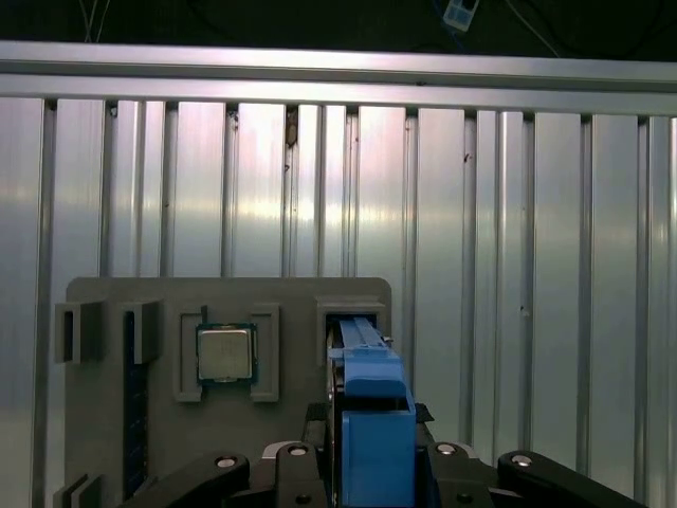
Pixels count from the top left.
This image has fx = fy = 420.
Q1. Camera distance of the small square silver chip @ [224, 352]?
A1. 25.3cm

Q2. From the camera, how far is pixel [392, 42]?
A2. 111.0cm

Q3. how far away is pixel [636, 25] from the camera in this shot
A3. 113.8cm

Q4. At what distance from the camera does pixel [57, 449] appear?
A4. 26.9cm

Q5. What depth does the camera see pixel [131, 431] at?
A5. 24.7cm

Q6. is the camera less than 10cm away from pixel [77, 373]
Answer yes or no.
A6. no

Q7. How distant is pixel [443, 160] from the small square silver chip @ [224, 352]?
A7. 18.8cm

